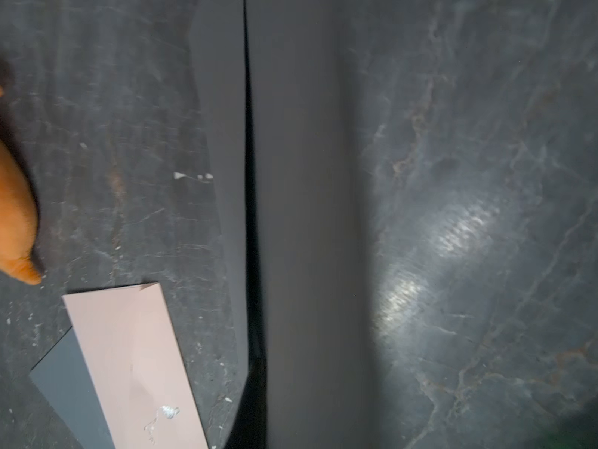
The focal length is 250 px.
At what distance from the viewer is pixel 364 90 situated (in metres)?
0.146

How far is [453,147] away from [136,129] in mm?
206

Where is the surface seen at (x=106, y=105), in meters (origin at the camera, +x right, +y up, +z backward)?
(-0.143, 0.083, -0.172)

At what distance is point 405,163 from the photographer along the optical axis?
0.494 ft

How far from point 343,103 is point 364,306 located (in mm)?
119

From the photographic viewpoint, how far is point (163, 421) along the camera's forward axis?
225 millimetres

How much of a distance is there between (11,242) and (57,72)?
0.436 ft

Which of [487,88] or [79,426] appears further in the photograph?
[79,426]

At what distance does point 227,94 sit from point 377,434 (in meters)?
0.246

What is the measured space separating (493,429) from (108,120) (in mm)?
332

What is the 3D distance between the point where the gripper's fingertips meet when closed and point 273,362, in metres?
0.107

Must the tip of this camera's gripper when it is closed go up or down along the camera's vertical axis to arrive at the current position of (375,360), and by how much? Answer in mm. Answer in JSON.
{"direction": "down", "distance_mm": 36}

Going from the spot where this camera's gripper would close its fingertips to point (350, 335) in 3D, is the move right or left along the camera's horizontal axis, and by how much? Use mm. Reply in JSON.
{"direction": "right", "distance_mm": 44}

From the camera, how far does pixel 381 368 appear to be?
181mm

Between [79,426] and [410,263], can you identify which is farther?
[79,426]

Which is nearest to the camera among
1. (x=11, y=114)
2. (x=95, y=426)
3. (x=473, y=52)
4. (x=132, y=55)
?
(x=473, y=52)

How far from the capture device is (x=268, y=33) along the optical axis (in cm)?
14.4

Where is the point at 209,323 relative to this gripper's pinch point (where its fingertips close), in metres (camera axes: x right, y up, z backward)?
(-0.064, -0.025, -0.103)

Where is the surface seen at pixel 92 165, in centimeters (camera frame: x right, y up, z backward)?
(-16.6, 4.4, -18.4)

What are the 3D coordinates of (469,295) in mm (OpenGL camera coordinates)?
(99, -39, -160)

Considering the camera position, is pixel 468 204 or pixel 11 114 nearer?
pixel 468 204

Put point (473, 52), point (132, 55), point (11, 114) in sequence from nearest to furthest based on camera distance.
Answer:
point (473, 52) < point (132, 55) < point (11, 114)

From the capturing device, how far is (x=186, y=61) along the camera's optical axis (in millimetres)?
158

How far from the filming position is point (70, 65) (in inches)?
6.68

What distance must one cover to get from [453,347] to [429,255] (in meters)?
0.059

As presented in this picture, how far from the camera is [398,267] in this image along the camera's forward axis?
163 millimetres

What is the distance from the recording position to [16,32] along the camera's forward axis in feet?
0.560
